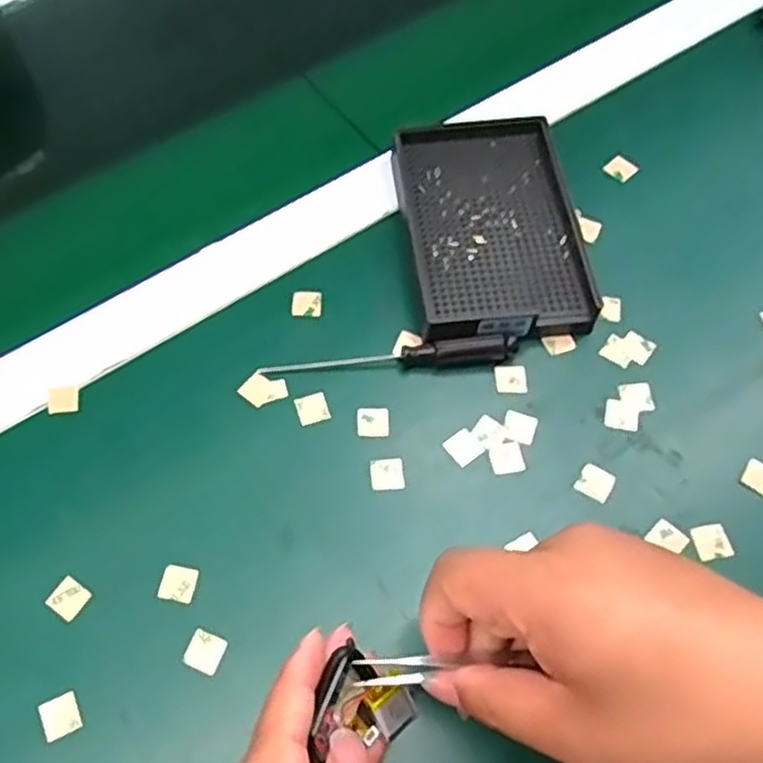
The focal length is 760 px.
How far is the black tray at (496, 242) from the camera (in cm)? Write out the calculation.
Edges: (468, 123), (511, 332)
Real size ≈ 11.9 cm
Size in the image = √((511 − 468)² + (332 − 123)²) = 213 px
Depth = focal length × real size / size in the image = 760 × 11.9 / 213 = 42.5 cm
